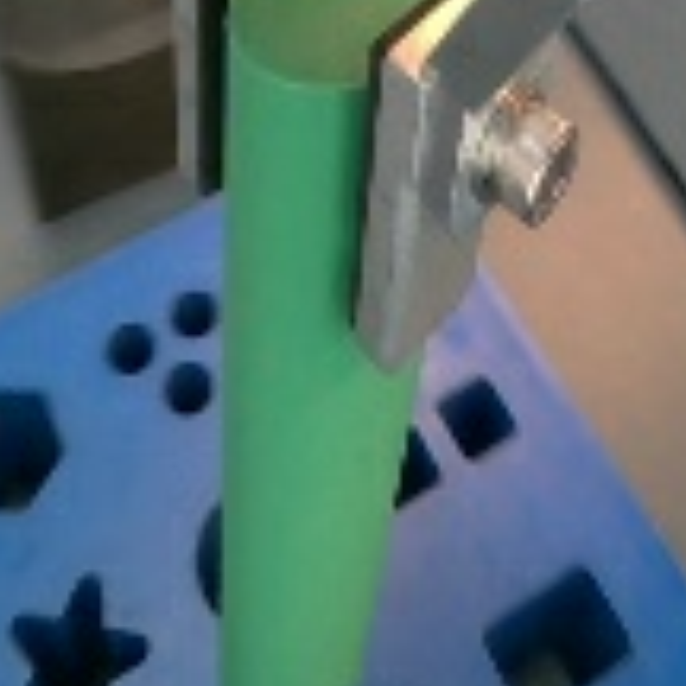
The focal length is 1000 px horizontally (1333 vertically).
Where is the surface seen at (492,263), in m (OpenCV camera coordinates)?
(0.067, -0.027, 0.464)

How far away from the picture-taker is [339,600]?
0.637 ft

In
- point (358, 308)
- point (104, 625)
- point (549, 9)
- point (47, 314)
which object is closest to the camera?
point (549, 9)

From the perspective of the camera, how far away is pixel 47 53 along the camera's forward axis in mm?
506

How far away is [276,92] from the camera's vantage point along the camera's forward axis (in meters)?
0.123

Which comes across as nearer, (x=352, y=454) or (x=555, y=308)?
(x=352, y=454)

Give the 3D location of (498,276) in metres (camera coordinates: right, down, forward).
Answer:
(0.069, -0.022, 0.461)

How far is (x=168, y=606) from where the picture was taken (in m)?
0.321

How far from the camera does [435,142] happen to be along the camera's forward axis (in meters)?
0.113

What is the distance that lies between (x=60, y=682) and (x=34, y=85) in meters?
0.191

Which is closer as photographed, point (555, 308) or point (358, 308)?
point (358, 308)

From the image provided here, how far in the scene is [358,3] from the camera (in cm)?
13.1

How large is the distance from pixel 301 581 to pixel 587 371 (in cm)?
27.7

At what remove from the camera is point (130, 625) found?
31.7cm

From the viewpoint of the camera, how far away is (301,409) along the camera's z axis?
156 mm

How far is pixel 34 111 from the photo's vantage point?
1.395ft

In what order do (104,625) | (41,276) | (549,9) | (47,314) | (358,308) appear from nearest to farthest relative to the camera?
1. (549,9)
2. (358,308)
3. (104,625)
4. (47,314)
5. (41,276)

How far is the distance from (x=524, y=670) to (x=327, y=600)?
0.196 metres

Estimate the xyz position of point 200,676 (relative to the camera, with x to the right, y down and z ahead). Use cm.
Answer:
(-4.6, 8.0, 31.1)

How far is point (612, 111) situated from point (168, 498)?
0.951ft

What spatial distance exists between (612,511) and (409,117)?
258 mm

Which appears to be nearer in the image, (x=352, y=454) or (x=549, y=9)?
(x=549, y=9)

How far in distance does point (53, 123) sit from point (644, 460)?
0.897 feet
